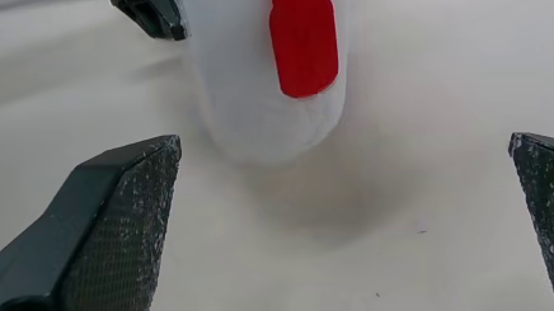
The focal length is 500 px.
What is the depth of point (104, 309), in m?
0.07
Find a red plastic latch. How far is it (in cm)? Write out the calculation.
Pixel: (304, 37)
Opposite edges: (272, 41), (336, 30)
Size in the image = sqrt((336 - 272)^2 + (41 - 30)^2) = 65 px
Actual size ≈ 1.4 cm
Depth = focal length * actual size / size in the image = 500 * 1.4 / 65 = 10.8 cm
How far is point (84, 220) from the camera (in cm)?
6.5
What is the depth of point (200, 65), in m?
0.12
